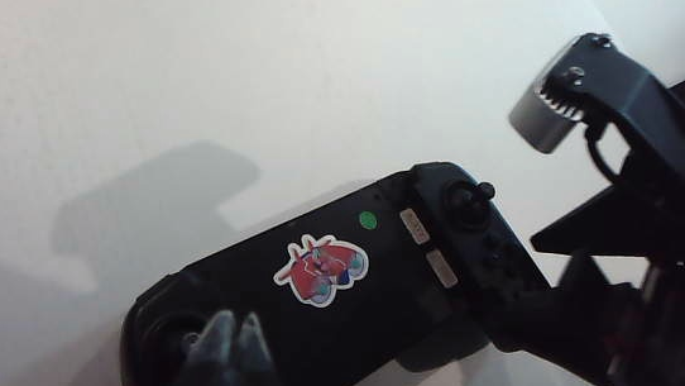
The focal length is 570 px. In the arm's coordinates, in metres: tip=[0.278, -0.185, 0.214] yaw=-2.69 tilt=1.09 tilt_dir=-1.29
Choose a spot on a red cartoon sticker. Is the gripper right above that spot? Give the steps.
Red cartoon sticker: pixel (324, 267)
Going straight down, the gripper lands: below the picture
Offset right in the picture ~ 0.082 m
Offset up in the picture ~ 0.066 m
Picture right, in the arm's axes = (cos(yaw), sin(yaw)) = (cos(-2.69), sin(-2.69)) = (-0.900, -0.436)
Picture up, in the arm's axes = (-sin(yaw), cos(yaw)) = (0.436, -0.900)
Move = offset right * picture right + offset up * picture up = 0.082 * (-0.900, -0.436) + 0.066 * (0.436, -0.900) = (-0.045, -0.095) m
Goal = tip + move = (0.278, -0.185) + (-0.045, -0.095) = (0.233, -0.280) m
Distance to move = sqrt((-0.045)**2 + (-0.095)**2) = 0.105 m
Lined up (within 0.02 m)? 0.105 >= 0.02, so no
